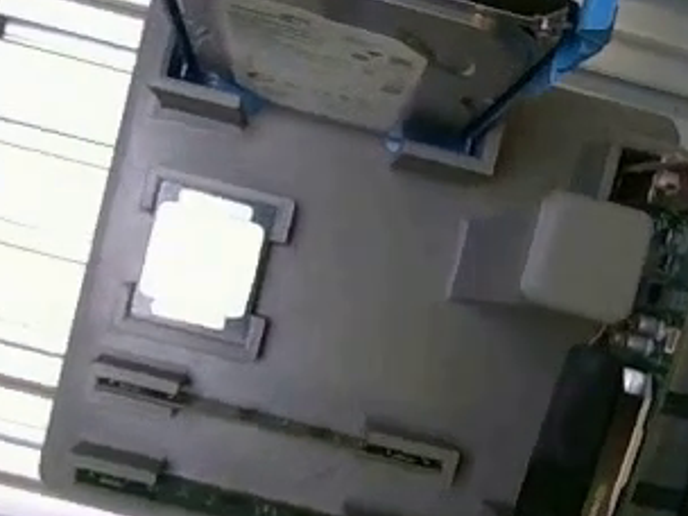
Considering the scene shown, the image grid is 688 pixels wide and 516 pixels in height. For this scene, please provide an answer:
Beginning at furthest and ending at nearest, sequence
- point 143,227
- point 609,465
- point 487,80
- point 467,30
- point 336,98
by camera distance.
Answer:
point 143,227 > point 336,98 > point 609,465 > point 487,80 > point 467,30

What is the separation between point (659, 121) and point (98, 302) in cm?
23.6

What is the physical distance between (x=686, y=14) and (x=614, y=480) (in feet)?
0.65

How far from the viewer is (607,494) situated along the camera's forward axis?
0.949 ft

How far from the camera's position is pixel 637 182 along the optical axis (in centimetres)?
32.4

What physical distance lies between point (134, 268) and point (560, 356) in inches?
6.84

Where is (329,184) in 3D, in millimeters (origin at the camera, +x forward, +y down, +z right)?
(359, -28, -6)

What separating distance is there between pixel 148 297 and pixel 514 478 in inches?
6.44

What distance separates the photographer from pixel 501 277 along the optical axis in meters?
0.26

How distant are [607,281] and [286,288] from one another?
0.519ft

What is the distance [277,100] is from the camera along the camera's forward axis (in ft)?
1.12

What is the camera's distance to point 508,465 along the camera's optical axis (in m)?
0.36

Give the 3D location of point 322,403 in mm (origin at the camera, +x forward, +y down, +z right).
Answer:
(356, 59, -9)

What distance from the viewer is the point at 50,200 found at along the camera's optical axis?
1.174 feet

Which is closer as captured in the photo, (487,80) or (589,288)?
(589,288)

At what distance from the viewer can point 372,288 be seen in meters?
0.36

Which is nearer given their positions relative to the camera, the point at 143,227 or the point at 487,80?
the point at 487,80

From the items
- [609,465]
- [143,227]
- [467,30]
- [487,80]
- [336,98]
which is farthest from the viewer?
[143,227]

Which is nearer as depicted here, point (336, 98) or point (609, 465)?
point (609, 465)

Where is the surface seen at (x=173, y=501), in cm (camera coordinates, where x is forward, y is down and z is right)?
(33.2, 9.3, -6.6)

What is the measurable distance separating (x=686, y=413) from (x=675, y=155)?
0.12 metres

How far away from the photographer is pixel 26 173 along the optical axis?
1.174 feet

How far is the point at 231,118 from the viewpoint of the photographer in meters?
0.34
